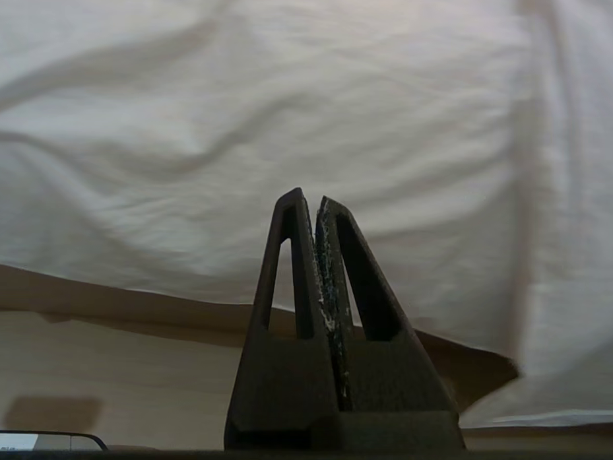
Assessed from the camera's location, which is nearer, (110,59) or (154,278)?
(110,59)

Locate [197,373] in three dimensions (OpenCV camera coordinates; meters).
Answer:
(-0.209, 0.275, 0.806)

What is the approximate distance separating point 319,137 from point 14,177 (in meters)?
0.328

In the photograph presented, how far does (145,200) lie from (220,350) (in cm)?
47.2

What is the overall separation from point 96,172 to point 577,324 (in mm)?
492

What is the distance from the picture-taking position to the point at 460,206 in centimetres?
43.3

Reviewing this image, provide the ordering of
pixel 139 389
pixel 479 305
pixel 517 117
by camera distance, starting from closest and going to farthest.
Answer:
pixel 517 117 < pixel 479 305 < pixel 139 389

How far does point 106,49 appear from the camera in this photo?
16.14 inches

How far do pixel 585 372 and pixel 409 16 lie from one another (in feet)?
1.285

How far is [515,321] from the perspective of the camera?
1.412ft

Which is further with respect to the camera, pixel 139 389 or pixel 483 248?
pixel 139 389

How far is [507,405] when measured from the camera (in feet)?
1.520

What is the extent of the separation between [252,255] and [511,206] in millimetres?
269

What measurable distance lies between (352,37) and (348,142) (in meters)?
0.100

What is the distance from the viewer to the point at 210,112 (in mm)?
422

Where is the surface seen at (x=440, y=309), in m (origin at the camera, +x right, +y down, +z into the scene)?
(0.158, 0.094, 0.517)

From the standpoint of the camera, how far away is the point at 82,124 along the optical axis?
0.415 meters

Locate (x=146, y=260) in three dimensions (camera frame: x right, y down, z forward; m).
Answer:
(-0.186, 0.035, 0.485)

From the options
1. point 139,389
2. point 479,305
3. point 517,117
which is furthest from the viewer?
point 139,389

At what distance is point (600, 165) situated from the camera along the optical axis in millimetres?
370

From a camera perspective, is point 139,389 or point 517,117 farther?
point 139,389

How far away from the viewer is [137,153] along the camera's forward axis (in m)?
0.426

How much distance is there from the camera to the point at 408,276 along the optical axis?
1.573 feet
